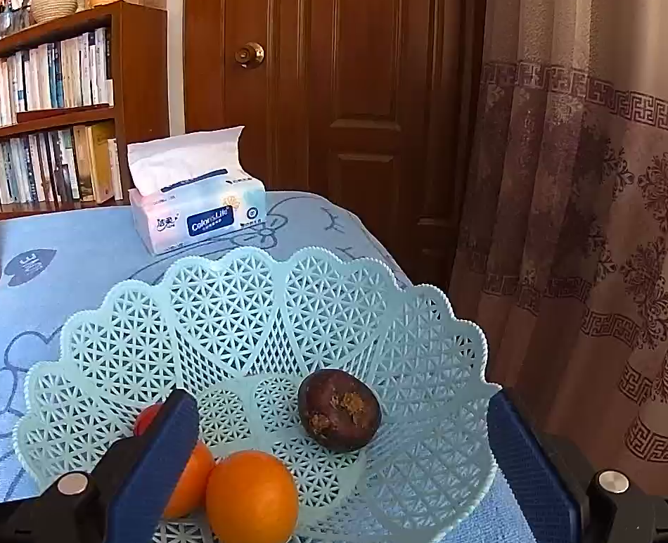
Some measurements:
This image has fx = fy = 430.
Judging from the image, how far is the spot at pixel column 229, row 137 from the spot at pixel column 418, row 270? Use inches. It's about 35.5 inches.
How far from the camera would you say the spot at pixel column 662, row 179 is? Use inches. Roughly 21.9 inches from the viewpoint.
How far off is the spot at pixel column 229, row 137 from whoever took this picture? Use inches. Somewhere near 16.7 inches.
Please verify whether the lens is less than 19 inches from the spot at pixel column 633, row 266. no
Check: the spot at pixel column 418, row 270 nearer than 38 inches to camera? no
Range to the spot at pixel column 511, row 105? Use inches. Roughly 28.5 inches from the viewpoint.
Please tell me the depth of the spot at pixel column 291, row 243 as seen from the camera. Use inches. It's about 16.1 inches away.
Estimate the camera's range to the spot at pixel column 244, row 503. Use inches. Roughly 5.5 inches from the viewpoint.
